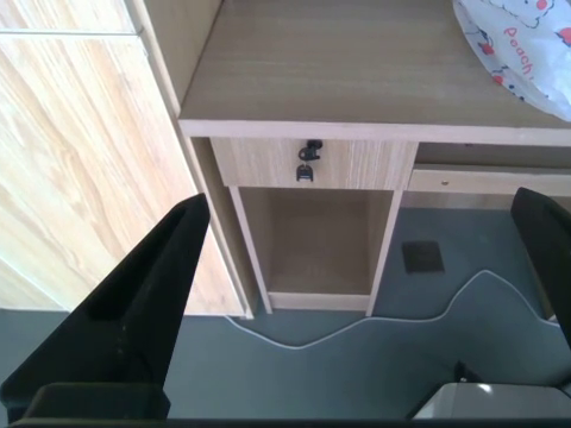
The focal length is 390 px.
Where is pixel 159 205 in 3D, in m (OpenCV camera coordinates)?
(-0.208, -0.015, 0.673)

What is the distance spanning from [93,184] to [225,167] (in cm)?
21.6

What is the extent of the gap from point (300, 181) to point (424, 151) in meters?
0.20

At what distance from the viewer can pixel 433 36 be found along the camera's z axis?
2.129ft

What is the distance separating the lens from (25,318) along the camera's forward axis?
117.7 centimetres

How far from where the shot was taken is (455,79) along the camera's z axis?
575 millimetres

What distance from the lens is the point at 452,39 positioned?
25.13 inches

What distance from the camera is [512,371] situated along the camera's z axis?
0.97 metres

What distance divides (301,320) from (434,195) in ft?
1.98

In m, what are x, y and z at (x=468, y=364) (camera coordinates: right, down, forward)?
(0.491, 0.405, 0.994)

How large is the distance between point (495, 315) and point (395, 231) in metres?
0.39

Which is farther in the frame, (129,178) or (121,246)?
(121,246)

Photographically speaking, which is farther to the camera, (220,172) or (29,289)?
(29,289)

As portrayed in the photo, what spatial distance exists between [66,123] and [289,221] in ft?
2.28

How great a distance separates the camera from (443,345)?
3.376ft

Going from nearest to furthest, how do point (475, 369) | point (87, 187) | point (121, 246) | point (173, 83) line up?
point (173, 83)
point (87, 187)
point (121, 246)
point (475, 369)

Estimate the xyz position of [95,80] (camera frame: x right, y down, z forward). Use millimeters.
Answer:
(-226, -161, 489)

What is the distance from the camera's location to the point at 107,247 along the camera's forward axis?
79.6cm

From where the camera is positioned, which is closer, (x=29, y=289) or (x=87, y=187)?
(x=87, y=187)

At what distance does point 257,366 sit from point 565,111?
35.15 inches

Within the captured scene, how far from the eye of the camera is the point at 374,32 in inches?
26.00

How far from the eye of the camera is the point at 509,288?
1114mm

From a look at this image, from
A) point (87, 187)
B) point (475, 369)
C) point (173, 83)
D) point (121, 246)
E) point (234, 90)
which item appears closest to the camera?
point (173, 83)
